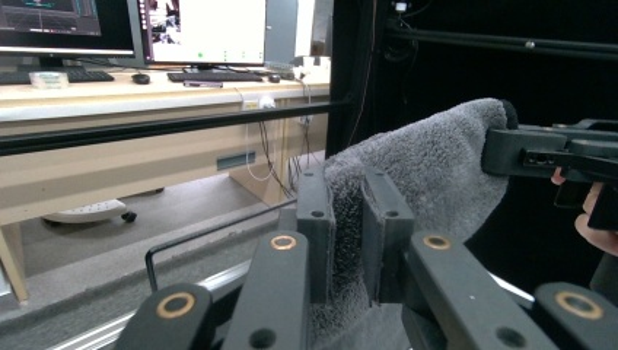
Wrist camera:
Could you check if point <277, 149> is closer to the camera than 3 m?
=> Yes
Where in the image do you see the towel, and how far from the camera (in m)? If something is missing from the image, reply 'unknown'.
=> <429, 168>, 0.14 m
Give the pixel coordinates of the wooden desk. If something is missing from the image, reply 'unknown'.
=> <145, 155>
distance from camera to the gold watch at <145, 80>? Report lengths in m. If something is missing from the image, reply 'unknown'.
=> unknown
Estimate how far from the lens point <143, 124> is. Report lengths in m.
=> About 0.92 m from the camera.
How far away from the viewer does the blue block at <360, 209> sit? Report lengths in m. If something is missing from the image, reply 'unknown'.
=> unknown
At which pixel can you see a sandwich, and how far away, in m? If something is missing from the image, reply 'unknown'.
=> unknown
